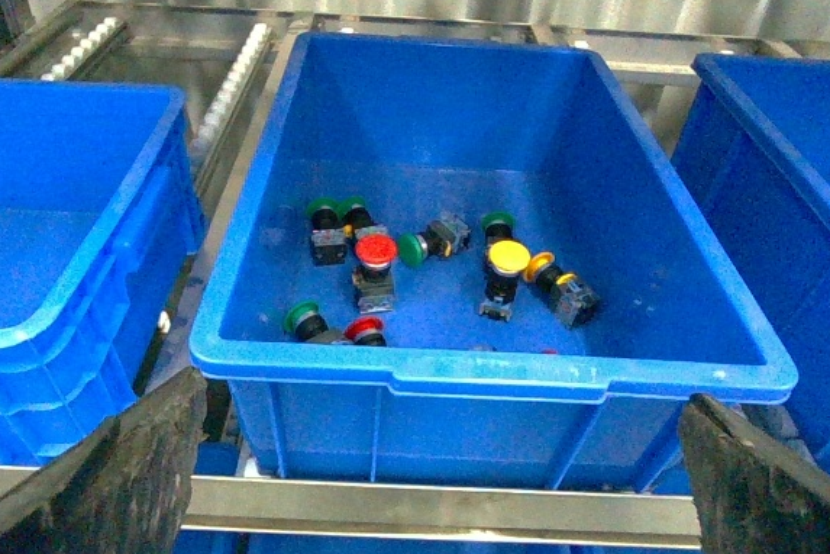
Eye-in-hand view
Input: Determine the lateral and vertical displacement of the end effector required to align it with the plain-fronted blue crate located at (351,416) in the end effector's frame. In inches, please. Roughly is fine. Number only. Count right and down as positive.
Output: (-1, 8)
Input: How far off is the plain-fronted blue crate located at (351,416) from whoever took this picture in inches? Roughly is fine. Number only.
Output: 15
